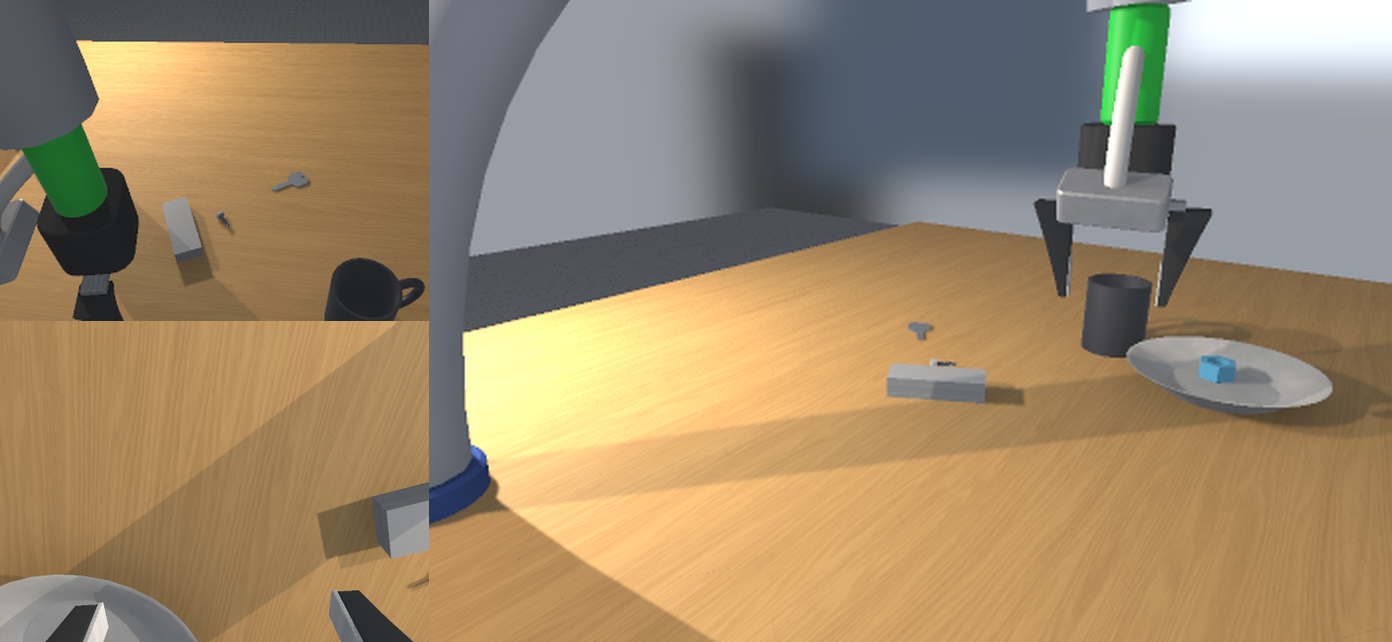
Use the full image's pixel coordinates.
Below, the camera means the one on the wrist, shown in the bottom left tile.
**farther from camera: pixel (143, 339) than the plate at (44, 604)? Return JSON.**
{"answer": false}

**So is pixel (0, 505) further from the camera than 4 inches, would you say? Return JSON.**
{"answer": true}

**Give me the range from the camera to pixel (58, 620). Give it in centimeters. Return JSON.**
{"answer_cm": 25.2}

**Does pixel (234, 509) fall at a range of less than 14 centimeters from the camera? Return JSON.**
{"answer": false}

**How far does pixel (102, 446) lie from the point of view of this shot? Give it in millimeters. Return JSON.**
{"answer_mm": 201}

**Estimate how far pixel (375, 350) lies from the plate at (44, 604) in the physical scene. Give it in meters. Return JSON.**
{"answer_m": 0.273}

